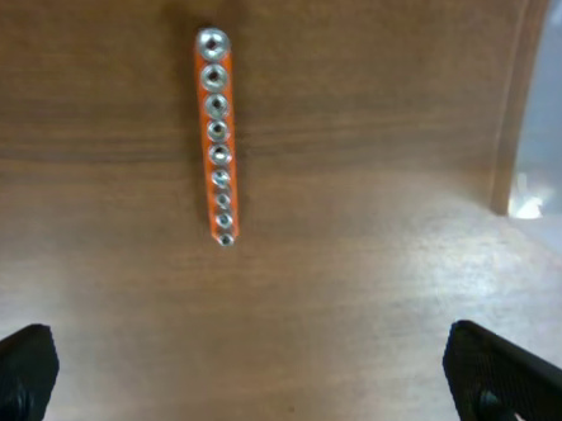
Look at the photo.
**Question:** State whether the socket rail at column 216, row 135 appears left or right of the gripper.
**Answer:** That's left.

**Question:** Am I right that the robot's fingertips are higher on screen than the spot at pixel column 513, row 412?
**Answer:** Yes.

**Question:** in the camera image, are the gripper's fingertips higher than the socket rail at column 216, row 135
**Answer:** No.

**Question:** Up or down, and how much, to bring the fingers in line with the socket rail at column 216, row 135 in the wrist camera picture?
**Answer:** 0.5 cm up relative to the gripper axis.

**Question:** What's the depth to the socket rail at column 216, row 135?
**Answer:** About 22.2 cm.

